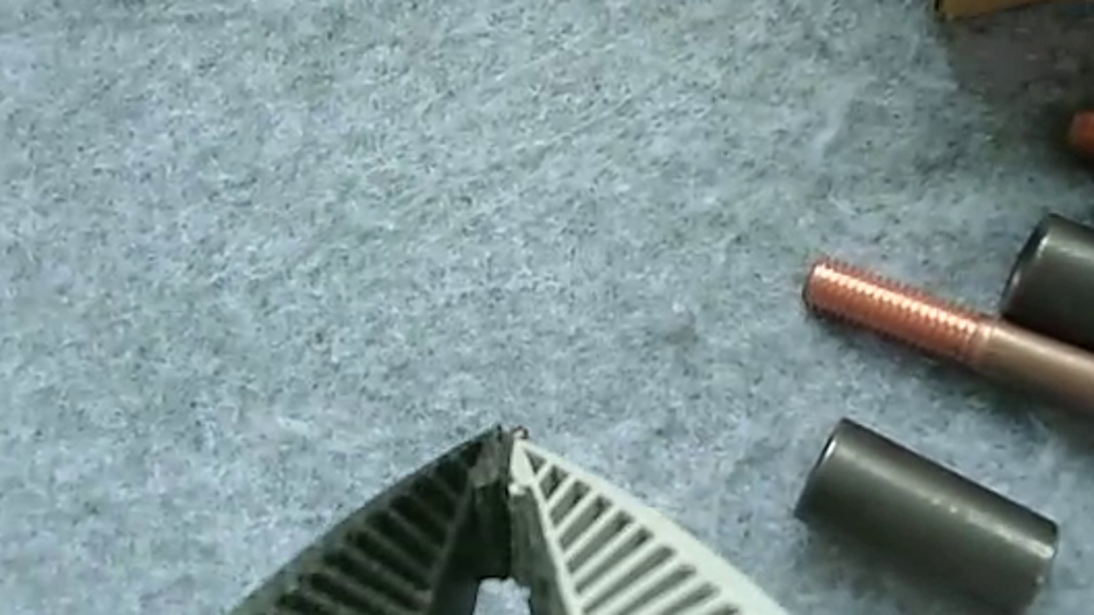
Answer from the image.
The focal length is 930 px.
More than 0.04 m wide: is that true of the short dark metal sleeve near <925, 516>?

No

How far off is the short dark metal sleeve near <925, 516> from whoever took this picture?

Around 0.138 m

